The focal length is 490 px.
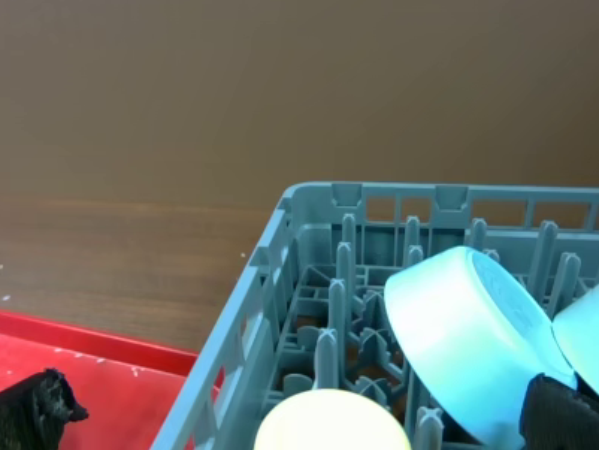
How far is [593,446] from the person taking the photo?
75mm

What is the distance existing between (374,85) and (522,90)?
16.3 centimetres

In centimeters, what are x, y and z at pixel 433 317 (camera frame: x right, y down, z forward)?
(7.1, 4.9, 25.7)

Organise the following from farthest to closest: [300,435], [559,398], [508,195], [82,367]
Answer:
[508,195], [82,367], [300,435], [559,398]

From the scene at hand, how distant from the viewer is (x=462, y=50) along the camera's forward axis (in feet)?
1.751

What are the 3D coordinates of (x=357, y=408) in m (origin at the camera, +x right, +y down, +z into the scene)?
(0.023, 0.072, 0.191)

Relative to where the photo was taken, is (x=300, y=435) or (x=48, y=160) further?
(x=48, y=160)

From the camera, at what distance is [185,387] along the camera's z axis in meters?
0.224

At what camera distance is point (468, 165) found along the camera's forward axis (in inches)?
23.00

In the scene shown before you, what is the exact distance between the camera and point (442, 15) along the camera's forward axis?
0.524 metres

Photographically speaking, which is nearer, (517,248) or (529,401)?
(529,401)

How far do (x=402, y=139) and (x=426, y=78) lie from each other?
0.249 ft

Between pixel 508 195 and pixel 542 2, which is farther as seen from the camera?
pixel 542 2

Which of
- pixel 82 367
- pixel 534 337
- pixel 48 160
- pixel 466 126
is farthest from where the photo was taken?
pixel 48 160

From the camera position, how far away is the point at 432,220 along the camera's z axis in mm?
447

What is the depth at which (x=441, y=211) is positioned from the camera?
444 mm

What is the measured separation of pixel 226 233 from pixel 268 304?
0.265m

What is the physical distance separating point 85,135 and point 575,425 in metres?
0.707

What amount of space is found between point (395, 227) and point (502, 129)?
0.695 feet

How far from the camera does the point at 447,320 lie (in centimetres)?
25.2

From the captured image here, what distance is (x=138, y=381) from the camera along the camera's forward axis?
1.199 ft

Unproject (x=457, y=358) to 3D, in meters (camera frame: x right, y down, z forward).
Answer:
(0.079, 0.067, 0.244)

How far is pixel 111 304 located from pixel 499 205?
378mm
